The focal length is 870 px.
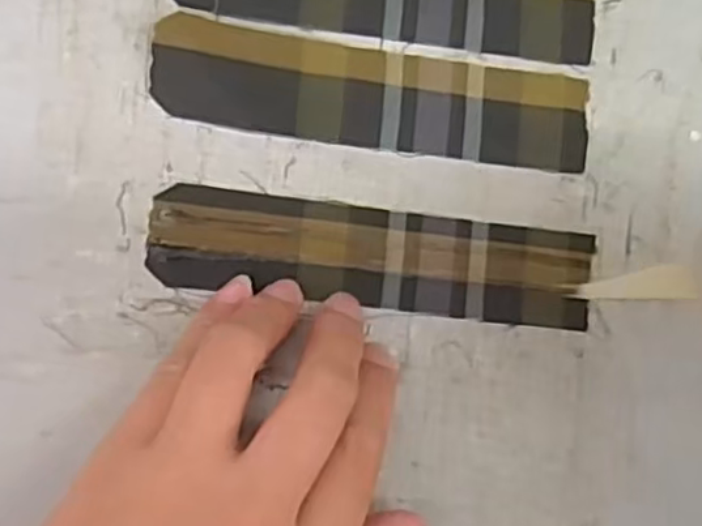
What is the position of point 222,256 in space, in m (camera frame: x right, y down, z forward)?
(-0.040, -0.002, 0.269)

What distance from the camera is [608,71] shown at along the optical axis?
0.963 feet

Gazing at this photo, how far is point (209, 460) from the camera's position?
0.708ft

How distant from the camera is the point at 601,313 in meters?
0.291

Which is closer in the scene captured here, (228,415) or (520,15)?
(228,415)

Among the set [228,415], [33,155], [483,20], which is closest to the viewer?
[228,415]

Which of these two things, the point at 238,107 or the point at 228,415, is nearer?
the point at 228,415

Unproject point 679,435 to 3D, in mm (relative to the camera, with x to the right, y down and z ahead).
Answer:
(108, 57, 295)

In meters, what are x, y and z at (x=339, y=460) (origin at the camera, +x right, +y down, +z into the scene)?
(-0.003, 0.052, 0.232)

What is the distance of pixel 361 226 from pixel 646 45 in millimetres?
116

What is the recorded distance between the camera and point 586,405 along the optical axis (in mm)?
291

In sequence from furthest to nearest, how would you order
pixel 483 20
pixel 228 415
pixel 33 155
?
1. pixel 483 20
2. pixel 33 155
3. pixel 228 415

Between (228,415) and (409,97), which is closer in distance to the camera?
(228,415)

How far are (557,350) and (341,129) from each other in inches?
3.96

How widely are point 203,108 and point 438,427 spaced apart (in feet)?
0.408

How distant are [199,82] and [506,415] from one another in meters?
0.143

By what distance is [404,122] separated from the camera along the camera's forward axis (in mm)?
279

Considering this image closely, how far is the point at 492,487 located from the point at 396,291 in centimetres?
6.9

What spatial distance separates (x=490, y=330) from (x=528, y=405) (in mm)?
27

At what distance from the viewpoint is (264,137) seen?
0.271m

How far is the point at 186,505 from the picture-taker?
21.0 centimetres

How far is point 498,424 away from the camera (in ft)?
0.929

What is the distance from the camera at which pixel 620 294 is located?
29.0cm
